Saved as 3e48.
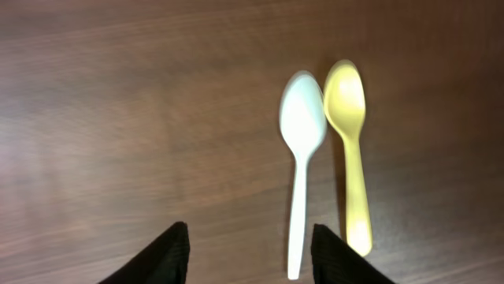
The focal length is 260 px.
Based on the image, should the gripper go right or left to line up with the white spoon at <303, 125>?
Right
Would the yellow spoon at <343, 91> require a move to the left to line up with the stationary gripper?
Yes
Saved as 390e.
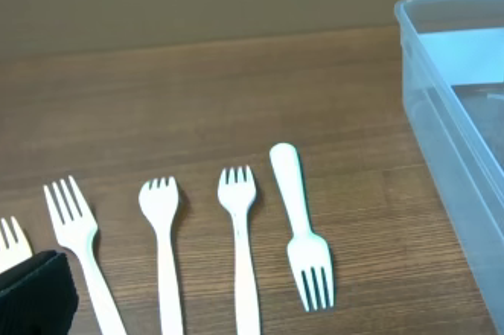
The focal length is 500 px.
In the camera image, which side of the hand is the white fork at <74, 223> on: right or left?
Left
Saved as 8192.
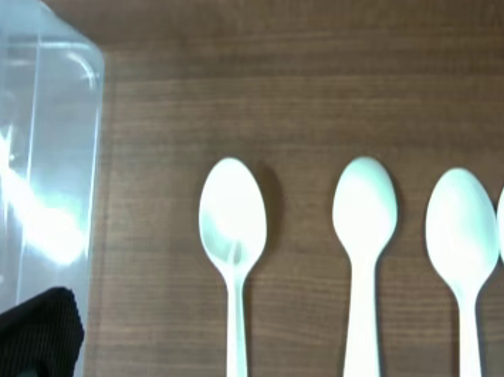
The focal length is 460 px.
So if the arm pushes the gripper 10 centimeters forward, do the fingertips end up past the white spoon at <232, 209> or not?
No
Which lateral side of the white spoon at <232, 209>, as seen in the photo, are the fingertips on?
Right
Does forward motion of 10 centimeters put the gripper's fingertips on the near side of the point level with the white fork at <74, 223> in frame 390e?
Yes
